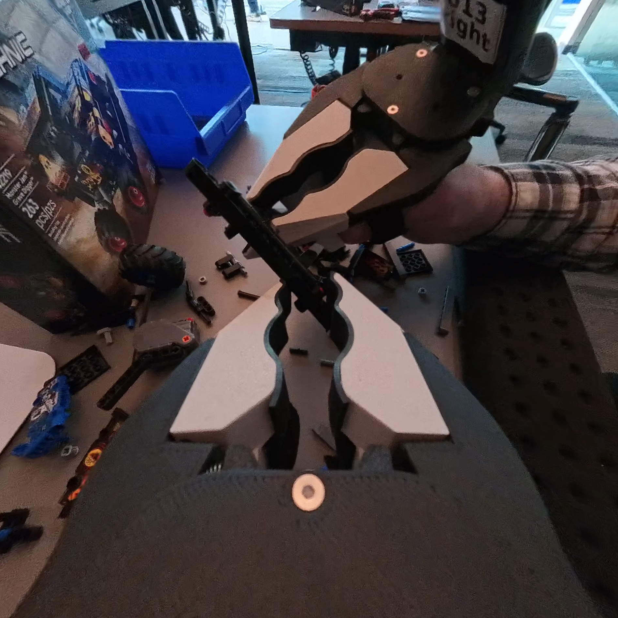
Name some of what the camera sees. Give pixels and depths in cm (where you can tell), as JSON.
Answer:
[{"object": "black tyre", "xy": [151, 266], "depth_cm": 23.6}, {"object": "plaid sleeve", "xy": [556, 207], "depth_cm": 21.4}, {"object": "blue bin", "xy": [180, 99]}, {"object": "toy truck box", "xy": [65, 166], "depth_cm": 20.9}, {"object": "grey table", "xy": [187, 207], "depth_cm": 35.9}, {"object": "black studless toy beam assembly", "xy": [248, 221], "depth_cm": 12.4}]

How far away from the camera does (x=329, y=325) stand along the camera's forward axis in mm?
138

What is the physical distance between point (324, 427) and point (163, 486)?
0.156m

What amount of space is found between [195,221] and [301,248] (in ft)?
0.501

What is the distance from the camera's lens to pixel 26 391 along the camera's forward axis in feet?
0.723

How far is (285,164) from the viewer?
0.151 metres

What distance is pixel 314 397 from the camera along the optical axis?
8.39 inches

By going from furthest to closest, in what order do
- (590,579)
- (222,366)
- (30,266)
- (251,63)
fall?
(251,63)
(30,266)
(590,579)
(222,366)

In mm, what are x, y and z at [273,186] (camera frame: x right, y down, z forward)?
(-20, -71, 153)

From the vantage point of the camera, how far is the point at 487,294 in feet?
0.776

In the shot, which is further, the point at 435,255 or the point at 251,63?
the point at 251,63

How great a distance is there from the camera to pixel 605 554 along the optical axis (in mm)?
140

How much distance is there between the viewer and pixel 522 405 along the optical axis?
18.3 centimetres

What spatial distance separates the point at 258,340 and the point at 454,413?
6.2 cm

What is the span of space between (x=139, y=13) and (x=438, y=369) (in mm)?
3337

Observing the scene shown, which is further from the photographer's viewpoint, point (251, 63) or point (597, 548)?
point (251, 63)

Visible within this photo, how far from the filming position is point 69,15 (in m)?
0.246

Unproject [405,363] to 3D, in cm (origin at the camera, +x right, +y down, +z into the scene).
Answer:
(3.1, 1.7, 8.2)
